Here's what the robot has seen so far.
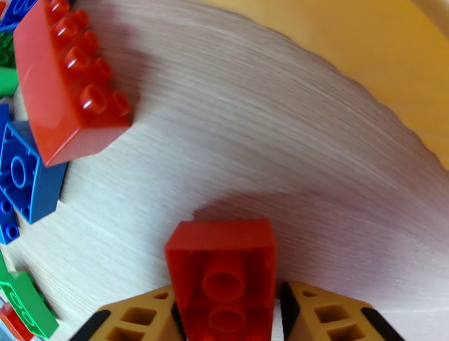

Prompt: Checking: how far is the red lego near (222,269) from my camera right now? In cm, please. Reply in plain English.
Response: In camera coordinates, the red lego near (222,269) has a depth of 6.1 centimeters.

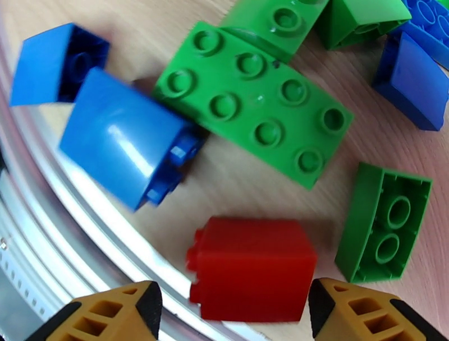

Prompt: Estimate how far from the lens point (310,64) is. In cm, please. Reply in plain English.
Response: In camera coordinates, point (310,64) has a depth of 8.4 centimeters.

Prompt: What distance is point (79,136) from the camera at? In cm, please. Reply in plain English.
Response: From the lens, point (79,136) is about 6.2 centimeters away.

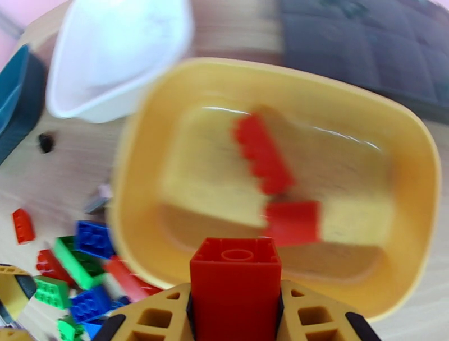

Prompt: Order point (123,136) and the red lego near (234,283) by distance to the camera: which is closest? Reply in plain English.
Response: Of point (123,136) and the red lego near (234,283), the camera is closer to the red lego near (234,283).

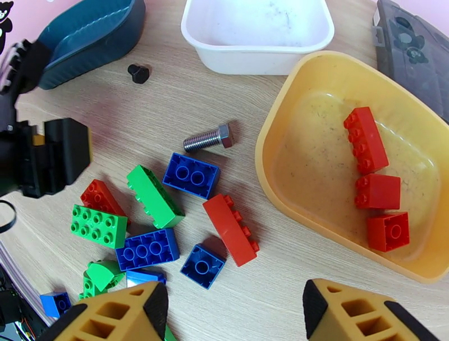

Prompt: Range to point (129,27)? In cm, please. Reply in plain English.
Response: In camera coordinates, point (129,27) has a depth of 24.2 centimeters.

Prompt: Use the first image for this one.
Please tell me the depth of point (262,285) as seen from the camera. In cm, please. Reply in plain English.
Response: Measured from the camera, point (262,285) is 6.6 centimeters away.

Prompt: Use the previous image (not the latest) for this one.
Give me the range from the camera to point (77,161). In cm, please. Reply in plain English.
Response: The distance from the camera to point (77,161) is 23.3 centimeters.

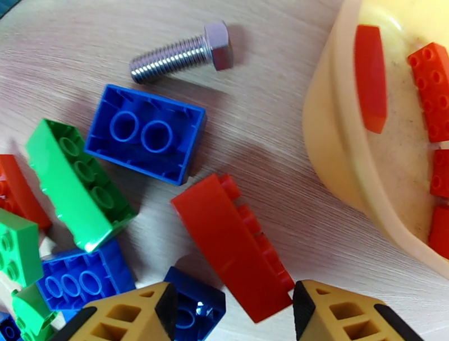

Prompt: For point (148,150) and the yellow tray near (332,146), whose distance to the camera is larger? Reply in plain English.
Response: Of point (148,150) and the yellow tray near (332,146), the more distant from the viewpoint is point (148,150).

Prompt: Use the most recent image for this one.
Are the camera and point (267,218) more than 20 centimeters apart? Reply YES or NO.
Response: NO

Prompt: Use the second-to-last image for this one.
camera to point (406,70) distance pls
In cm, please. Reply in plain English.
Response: Along the camera's viewing axis, point (406,70) is 18.3 centimeters out.

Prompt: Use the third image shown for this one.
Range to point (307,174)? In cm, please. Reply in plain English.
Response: The distance between the lens and point (307,174) is 20.0 centimeters.

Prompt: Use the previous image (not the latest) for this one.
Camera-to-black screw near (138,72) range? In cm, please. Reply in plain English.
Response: The photo places the black screw near (138,72) at a depth of 25.2 centimeters.

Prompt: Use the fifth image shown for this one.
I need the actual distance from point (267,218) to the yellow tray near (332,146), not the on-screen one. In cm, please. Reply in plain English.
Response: The straight-line distance between point (267,218) and the yellow tray near (332,146) is 5.8 centimeters.

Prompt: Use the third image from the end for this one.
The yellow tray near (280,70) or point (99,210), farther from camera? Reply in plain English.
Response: Of the yellow tray near (280,70) and point (99,210), the more distant from the viewpoint is point (99,210).

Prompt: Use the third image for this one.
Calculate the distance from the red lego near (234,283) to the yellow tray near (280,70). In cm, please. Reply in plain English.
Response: Measured point to point, the red lego near (234,283) and the yellow tray near (280,70) are 13.5 centimeters apart.

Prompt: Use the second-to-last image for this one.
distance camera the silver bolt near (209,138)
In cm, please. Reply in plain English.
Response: The camera is separated from the silver bolt near (209,138) by 23.0 centimeters.

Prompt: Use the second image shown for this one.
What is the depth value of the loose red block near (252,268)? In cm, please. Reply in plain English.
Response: The camera's distance to the loose red block near (252,268) comes out to 7.0 centimeters.

